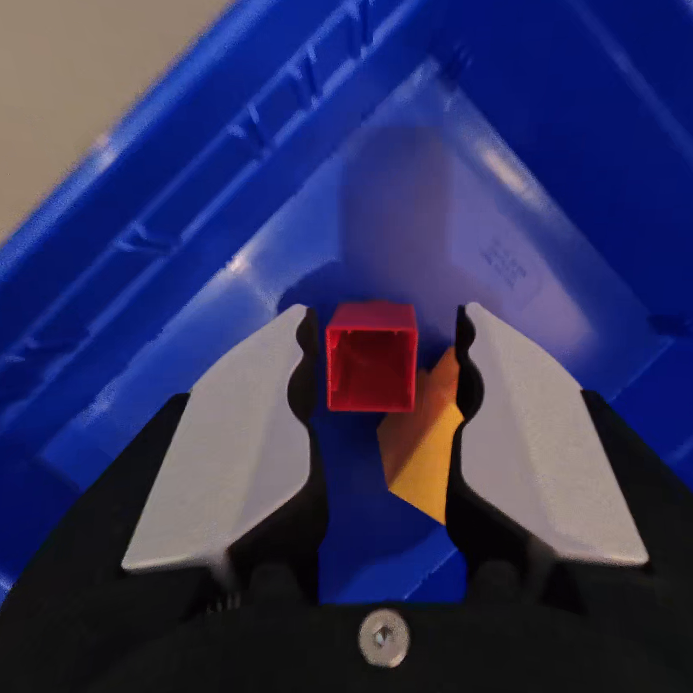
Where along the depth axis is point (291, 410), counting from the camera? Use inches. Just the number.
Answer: 4
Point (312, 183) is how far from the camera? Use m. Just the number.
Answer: 0.20
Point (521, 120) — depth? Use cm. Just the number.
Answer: 17
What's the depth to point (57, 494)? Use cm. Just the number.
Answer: 21
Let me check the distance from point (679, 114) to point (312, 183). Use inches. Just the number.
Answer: 5
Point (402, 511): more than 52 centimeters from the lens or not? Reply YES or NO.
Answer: NO.
